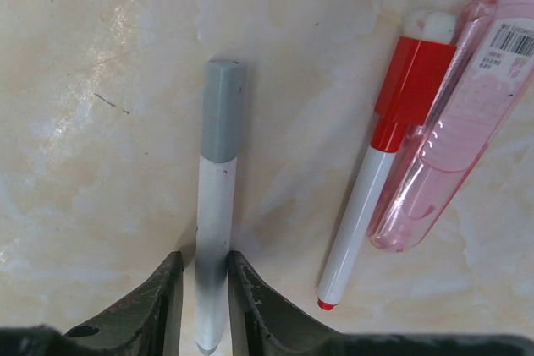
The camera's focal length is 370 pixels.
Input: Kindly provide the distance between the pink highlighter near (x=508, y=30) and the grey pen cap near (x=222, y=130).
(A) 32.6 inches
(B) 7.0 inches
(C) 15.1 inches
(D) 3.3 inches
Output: D
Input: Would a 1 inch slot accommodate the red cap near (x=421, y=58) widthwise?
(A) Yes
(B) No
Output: A
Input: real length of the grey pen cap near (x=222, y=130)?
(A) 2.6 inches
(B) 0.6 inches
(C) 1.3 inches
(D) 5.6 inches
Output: C
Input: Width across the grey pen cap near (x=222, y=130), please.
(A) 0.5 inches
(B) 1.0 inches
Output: A
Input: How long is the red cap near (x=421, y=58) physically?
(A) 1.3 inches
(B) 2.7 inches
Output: A
